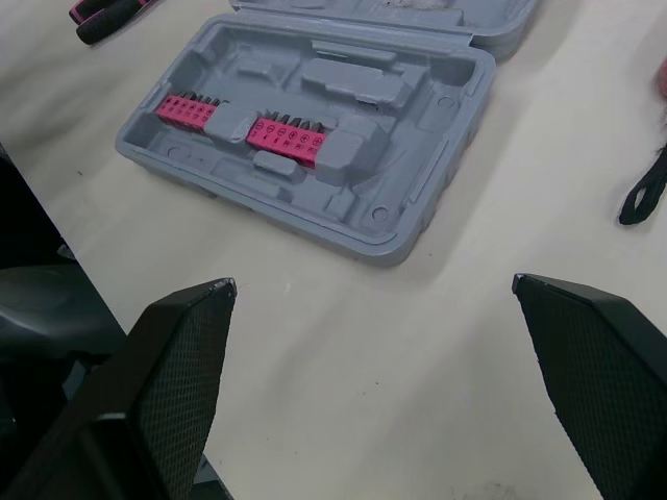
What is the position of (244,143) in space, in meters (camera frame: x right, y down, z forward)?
(-0.051, -0.060, 0.227)

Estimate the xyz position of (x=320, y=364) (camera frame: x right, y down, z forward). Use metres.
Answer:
(-0.007, 0.049, 0.176)

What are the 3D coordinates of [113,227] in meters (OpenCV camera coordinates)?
(-0.135, -0.014, 0.247)

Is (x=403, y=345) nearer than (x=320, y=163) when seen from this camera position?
Yes

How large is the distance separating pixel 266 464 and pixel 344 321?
0.216 ft

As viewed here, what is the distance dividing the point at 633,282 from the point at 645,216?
0.093 feet

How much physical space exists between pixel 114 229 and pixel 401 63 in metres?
0.193

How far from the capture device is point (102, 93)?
322 millimetres

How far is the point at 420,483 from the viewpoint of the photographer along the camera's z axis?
0.146m

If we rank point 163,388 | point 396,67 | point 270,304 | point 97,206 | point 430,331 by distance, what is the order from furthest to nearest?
point 97,206, point 396,67, point 270,304, point 430,331, point 163,388

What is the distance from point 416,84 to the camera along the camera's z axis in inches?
8.38

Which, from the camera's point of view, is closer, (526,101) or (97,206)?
(526,101)

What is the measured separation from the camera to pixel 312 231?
19.0 centimetres

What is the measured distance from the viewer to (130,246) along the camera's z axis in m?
0.235

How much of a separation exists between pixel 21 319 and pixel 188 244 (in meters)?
0.199

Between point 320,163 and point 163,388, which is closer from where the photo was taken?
point 163,388

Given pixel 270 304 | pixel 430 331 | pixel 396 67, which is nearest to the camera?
pixel 430 331

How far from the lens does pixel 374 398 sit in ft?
0.540

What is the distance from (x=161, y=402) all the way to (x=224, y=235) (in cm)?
16.6

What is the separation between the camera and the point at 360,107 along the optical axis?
0.224 meters

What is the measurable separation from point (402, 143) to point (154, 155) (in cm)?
14.6

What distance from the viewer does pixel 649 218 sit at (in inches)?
6.52

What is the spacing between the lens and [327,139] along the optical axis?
0.677ft
